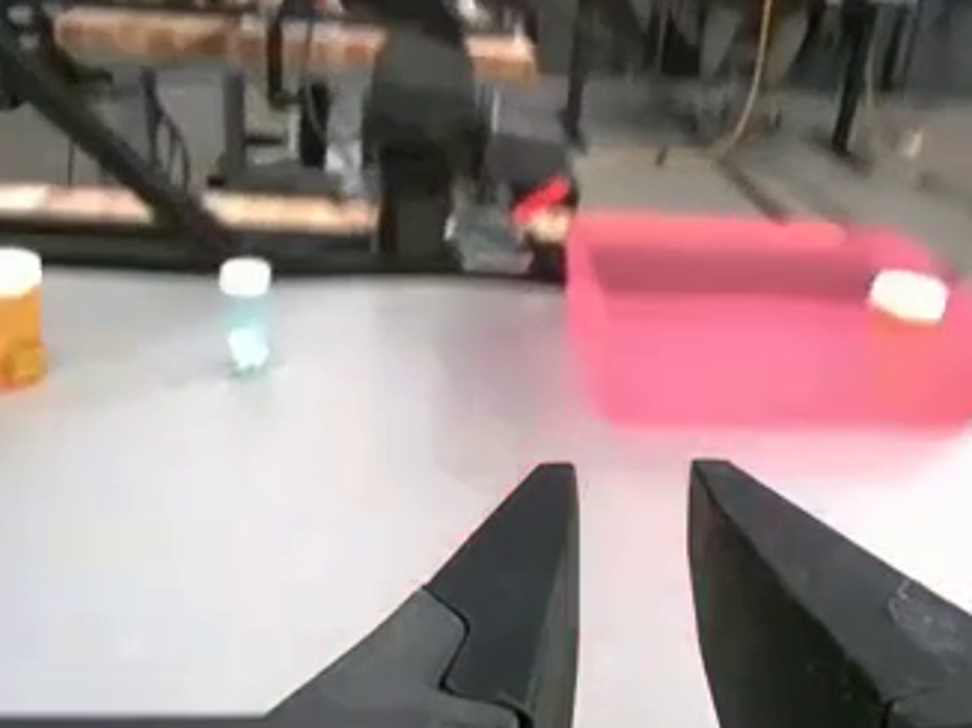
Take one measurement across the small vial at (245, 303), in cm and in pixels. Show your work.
Real size ~ 7.1 cm
Endpoints: (245, 260), (245, 372)
Apparent size = 372 - 260 = 112 px
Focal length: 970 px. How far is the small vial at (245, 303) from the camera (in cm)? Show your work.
Depth = focal length * real size / apparent size = 970 * 7.1 / 112 = 61.5 cm
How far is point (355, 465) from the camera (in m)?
0.520
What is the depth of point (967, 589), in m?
0.460
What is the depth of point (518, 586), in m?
0.077
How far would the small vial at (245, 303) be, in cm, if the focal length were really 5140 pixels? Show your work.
Depth = focal length * real size / apparent size = 5140 * 7.1 / 112 = 325.8 cm
